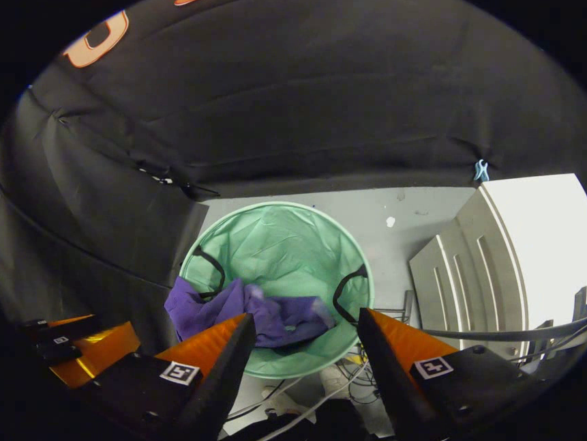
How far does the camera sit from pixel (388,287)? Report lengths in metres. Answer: 0.632 m
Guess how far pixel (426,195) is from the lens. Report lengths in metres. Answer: 0.801 m
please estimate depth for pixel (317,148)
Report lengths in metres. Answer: 0.741 m
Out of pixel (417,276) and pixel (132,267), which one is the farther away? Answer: Pixel (132,267)
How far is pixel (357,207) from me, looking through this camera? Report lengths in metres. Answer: 0.841 m
